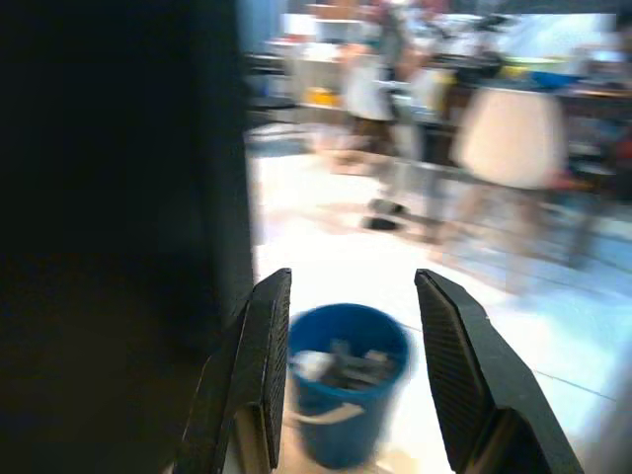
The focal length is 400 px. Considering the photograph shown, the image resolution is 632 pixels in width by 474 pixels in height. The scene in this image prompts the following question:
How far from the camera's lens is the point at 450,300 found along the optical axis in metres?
0.085

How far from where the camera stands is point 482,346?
0.073m

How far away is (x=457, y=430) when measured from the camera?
0.076 m

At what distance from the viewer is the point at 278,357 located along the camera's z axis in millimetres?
83

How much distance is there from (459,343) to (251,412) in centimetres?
4.1

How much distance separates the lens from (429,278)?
101 mm

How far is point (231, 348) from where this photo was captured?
0.248ft

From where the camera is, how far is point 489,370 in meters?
0.070

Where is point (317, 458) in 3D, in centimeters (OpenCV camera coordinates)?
(0.3, 50.6, 89.3)

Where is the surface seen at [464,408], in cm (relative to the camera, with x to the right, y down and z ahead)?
(2.8, 3.3, 7.4)

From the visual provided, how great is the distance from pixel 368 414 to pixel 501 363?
804 millimetres

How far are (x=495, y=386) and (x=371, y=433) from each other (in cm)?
87.1

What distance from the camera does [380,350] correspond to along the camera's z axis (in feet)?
3.063

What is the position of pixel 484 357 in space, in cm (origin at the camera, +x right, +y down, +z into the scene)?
(3.0, 2.2, 7.2)

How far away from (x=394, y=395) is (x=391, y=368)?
0.246 ft

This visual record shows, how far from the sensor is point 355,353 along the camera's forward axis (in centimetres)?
98.5

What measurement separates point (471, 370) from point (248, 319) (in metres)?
0.043
